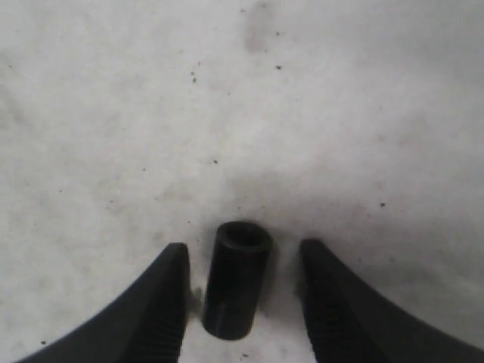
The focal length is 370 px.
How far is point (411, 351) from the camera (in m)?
0.062
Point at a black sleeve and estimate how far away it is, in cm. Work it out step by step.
Location: (237, 280)
Endpoints: (225, 340), (248, 222)
Size in pixels = sqrt((248 - 225)^2 + (340 - 222)^2) = 120 px
Real size ≈ 3.9 cm
Distance = focal length * real size / size in pixels = 370 * 3.9 / 120 = 12.0 cm
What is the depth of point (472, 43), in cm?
9.5
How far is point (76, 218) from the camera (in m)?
0.145
